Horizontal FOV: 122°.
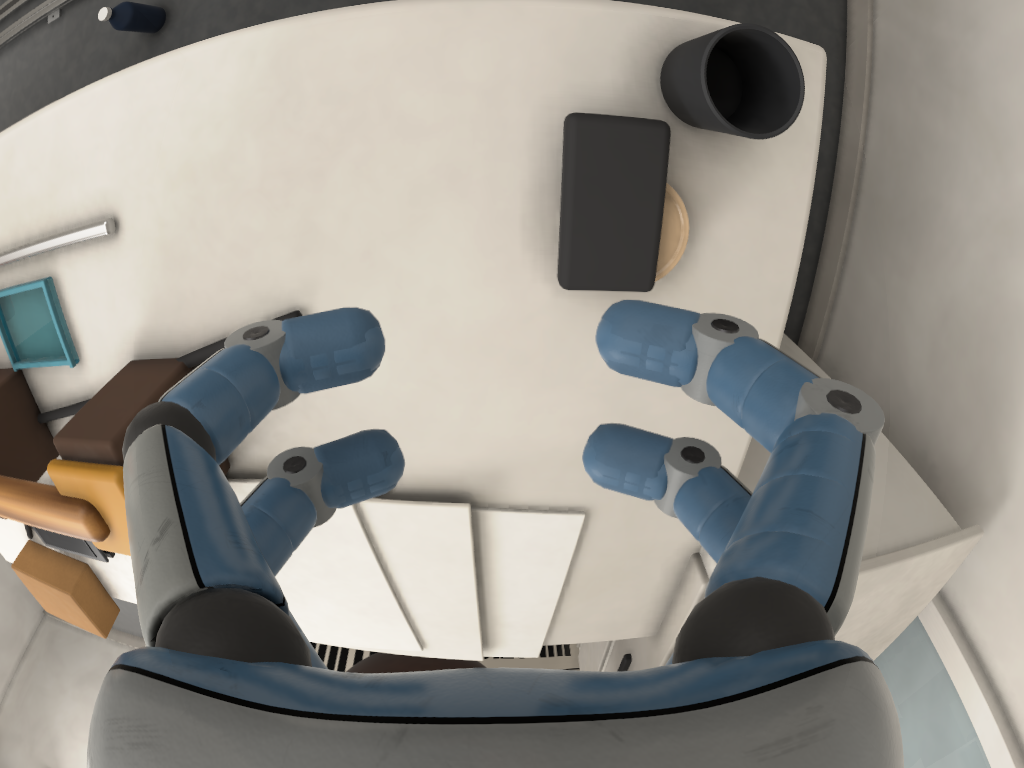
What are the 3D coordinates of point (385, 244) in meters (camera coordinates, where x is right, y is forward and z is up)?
(-0.111, 0.402, 0.123)

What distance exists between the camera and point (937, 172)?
26.93 inches

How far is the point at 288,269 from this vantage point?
1.340 feet

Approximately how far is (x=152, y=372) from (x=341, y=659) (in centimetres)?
178.1

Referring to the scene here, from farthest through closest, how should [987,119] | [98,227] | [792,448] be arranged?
[987,119], [98,227], [792,448]

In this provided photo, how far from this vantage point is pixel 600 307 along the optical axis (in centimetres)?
44.1

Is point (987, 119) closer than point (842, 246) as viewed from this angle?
Yes

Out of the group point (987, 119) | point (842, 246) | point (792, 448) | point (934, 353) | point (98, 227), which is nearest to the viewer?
point (792, 448)

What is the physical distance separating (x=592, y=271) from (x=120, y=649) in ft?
13.07

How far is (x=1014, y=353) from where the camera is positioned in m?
0.54

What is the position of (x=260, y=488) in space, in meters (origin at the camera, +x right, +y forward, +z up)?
(-0.063, 0.108, -0.026)

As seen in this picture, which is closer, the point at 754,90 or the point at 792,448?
the point at 792,448

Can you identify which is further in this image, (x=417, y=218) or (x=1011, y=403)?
(x=1011, y=403)

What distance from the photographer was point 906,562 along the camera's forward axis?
525 mm

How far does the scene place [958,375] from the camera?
699 millimetres

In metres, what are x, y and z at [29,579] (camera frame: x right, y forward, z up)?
(-1.035, 0.596, -0.419)

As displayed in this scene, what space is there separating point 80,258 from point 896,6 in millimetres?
1621

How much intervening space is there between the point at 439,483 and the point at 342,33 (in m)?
0.47

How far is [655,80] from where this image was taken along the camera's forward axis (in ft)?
1.09

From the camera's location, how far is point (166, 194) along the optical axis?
0.36m

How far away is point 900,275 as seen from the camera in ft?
2.83

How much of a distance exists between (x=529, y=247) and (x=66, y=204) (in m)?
0.52

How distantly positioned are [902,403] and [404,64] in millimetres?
1197
